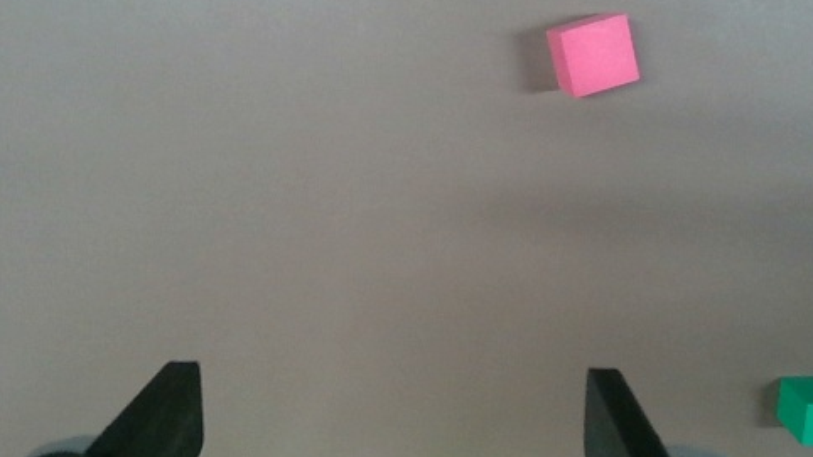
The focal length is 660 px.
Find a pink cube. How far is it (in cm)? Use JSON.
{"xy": [592, 53], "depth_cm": 56.6}
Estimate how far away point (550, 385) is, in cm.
70.3
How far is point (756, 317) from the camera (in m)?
0.693
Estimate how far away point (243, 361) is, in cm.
68.7
